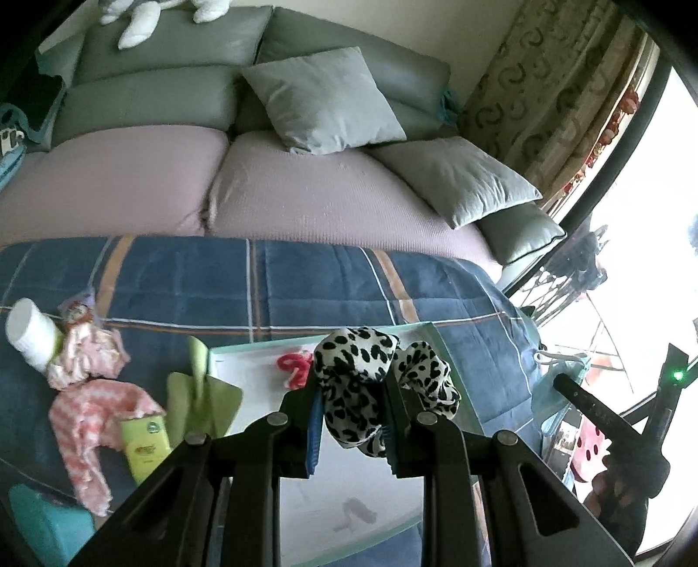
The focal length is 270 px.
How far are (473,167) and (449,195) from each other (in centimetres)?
15.3

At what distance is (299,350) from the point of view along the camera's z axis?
29.4 centimetres

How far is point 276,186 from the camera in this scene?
1.640ft

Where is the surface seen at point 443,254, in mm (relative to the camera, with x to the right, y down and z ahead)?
(218, -104, 581)

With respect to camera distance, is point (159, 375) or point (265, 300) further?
point (265, 300)

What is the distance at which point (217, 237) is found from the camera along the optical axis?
1.224 ft

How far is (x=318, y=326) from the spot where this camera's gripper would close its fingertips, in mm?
208

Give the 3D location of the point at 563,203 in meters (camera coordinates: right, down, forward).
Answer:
(0.924, -0.414, 0.815)

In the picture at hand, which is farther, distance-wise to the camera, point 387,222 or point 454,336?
point 387,222

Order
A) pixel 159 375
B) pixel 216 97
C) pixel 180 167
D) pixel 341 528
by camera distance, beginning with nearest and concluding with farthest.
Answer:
pixel 341 528, pixel 159 375, pixel 180 167, pixel 216 97

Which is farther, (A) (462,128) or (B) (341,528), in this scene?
(A) (462,128)

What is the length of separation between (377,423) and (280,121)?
2.485 ft

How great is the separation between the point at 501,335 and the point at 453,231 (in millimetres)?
320

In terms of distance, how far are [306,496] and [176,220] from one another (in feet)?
1.500

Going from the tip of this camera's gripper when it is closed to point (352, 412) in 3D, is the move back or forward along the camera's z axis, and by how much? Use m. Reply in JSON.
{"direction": "back", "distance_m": 0.023}

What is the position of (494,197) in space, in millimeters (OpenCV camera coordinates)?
(397, -278, 612)

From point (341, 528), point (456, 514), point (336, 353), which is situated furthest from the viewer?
point (341, 528)

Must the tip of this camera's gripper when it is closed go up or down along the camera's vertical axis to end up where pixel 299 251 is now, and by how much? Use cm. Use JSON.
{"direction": "up", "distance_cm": 11.2}

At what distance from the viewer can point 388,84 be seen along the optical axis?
0.763 metres

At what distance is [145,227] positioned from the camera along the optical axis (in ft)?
1.128

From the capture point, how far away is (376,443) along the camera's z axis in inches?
4.65

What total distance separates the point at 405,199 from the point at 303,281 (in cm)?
40.5

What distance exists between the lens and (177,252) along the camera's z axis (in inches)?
12.67

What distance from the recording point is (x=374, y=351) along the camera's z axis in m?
0.112

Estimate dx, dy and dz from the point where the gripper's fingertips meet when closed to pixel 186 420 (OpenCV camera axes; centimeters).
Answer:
(-15.4, 8.0, 7.3)

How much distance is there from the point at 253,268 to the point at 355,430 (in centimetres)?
30.0

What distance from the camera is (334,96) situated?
1.900 feet
